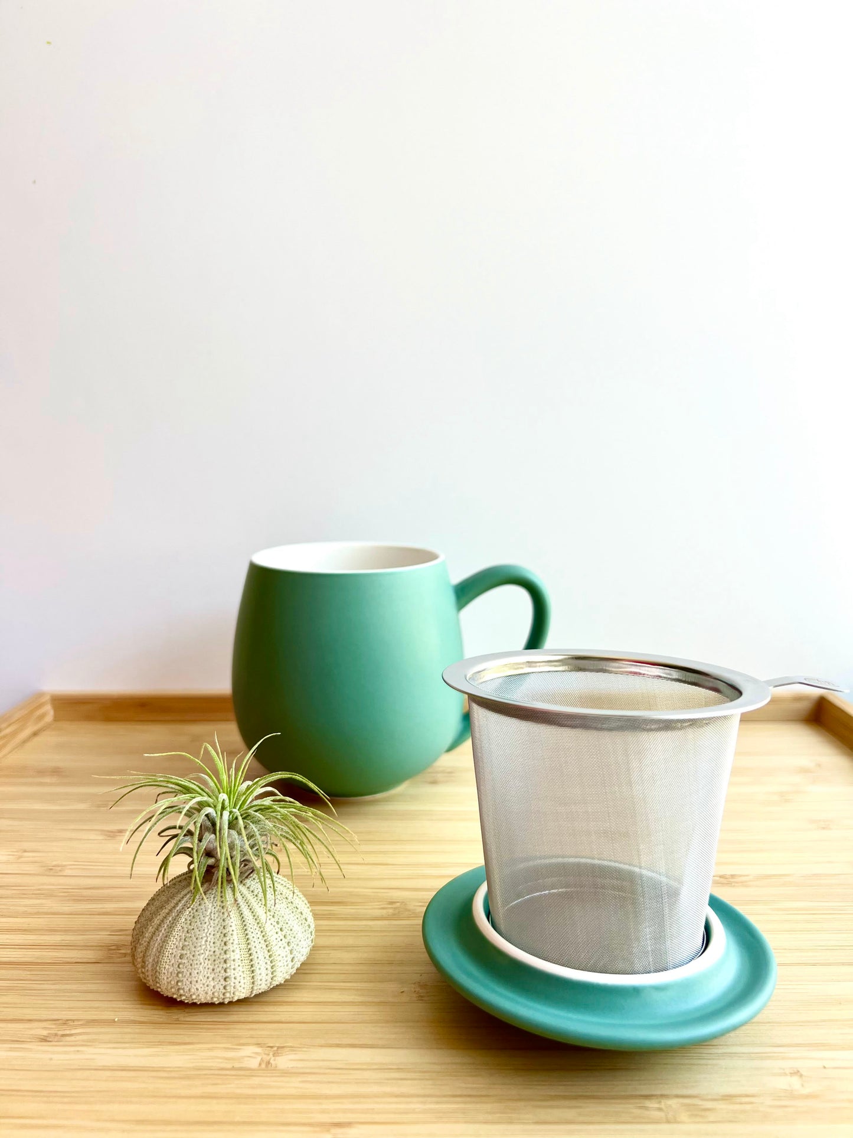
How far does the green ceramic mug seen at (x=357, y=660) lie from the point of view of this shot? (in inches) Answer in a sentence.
Seen from the camera, the green ceramic mug seen at (x=357, y=660) lies at a depth of 17.9 in.
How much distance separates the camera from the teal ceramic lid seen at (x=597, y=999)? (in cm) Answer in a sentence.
From the lens, the teal ceramic lid seen at (x=597, y=999) is about 31.6 cm away.
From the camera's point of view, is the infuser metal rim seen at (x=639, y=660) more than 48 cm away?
No
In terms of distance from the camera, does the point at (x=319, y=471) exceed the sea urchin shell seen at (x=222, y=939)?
Yes
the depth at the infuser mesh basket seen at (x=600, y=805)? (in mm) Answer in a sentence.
The z-distance from the camera to the infuser mesh basket seen at (x=600, y=805) is 334 mm.
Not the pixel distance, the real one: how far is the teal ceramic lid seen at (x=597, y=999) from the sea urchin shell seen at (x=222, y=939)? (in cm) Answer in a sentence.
Measured point to point, the teal ceramic lid seen at (x=597, y=999) and the sea urchin shell seen at (x=222, y=939) are 10.5 cm apart.
